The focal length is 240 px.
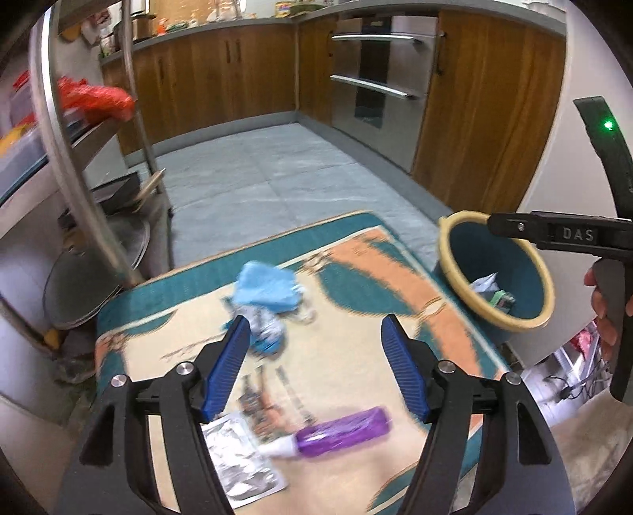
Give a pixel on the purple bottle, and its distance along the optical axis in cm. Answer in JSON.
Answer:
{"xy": [342, 430], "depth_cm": 17.8}

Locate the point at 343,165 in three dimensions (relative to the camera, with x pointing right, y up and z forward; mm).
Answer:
(139, 437, 1063)

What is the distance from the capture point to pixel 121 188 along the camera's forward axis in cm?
48.6

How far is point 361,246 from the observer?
0.368 metres

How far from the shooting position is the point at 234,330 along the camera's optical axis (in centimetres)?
10.0

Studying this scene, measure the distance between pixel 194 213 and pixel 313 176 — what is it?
1.652 ft

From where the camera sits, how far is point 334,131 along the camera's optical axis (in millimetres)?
1157

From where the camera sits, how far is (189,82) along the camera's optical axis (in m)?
1.003

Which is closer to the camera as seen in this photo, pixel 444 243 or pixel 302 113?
pixel 444 243

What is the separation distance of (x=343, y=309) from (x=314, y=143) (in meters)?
1.192

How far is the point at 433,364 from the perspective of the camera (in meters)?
0.076

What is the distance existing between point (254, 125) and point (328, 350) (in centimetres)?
157.2

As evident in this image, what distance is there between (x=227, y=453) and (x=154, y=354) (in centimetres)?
15.4

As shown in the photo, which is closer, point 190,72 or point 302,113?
point 190,72

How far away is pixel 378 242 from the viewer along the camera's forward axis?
0.372m

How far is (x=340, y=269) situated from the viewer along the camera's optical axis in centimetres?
34.2

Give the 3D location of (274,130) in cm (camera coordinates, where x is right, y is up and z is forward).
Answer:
(-25.8, 84.8, 142.0)

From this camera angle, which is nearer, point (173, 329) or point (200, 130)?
point (173, 329)
